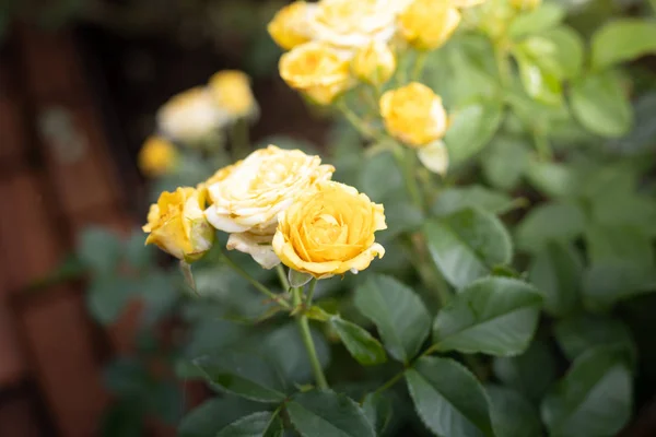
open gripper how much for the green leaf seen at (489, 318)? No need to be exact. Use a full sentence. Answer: The breadth of the green leaf seen at (489, 318) is about 45 mm.
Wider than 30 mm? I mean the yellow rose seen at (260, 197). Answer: yes
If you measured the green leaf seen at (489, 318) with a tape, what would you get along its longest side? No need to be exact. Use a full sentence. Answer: The actual length of the green leaf seen at (489, 318) is close to 65 mm.
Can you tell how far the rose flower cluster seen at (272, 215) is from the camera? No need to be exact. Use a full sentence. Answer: The distance between the lens and the rose flower cluster seen at (272, 215) is 448 mm.
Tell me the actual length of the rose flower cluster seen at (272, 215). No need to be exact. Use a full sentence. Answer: The estimate for the length of the rose flower cluster seen at (272, 215) is 119 mm.
